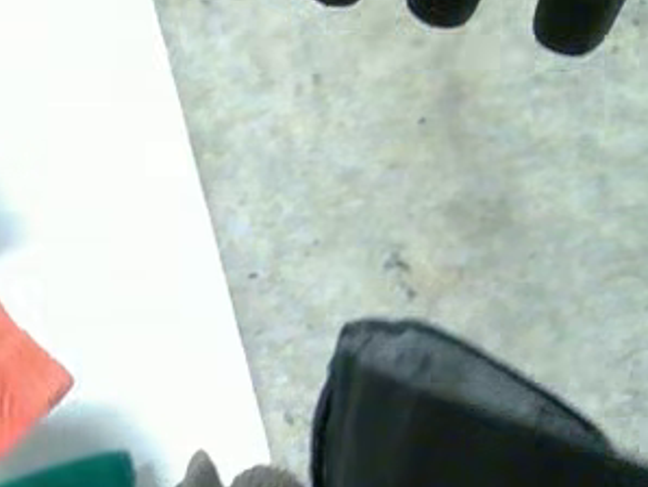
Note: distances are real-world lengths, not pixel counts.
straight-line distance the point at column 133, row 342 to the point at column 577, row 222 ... 0.28 m
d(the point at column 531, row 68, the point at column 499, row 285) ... 0.12 m
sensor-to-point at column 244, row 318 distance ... 0.55 m
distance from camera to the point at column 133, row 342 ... 0.35 m
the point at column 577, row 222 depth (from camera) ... 0.52 m
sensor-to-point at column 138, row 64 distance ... 0.46 m
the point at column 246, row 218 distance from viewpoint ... 0.54 m
